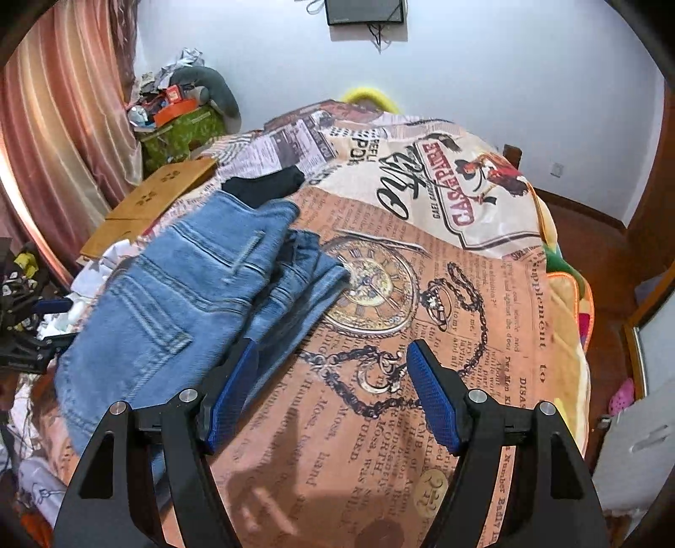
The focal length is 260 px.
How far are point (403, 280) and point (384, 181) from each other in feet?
0.645

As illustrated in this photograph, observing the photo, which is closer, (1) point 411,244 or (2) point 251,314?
(2) point 251,314

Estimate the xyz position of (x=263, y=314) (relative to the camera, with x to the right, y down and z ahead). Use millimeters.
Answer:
(-50, 26, 189)

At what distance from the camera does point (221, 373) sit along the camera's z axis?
0.084 meters

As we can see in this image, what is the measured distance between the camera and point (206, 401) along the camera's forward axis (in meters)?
0.069

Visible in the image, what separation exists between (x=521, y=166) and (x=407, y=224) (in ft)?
4.970

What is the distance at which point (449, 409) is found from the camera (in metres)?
0.067

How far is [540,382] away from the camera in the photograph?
0.207 meters

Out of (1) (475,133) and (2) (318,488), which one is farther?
(1) (475,133)

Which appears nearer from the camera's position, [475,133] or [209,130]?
[475,133]

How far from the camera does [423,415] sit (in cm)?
19.4

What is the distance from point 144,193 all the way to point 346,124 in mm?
716

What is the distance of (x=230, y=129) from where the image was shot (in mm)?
1575

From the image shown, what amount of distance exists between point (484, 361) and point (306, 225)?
271 millimetres

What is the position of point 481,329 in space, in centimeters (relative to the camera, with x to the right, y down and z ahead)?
(17.3, 5.8, 26.0)

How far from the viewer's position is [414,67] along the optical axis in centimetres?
100.2

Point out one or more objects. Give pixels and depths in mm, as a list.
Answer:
- bedspread [422, 295]: 277 mm
- cluttered green box [182, 131]: 1203 mm
- jeans [177, 312]: 178 mm

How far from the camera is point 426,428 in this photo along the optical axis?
0.604ft
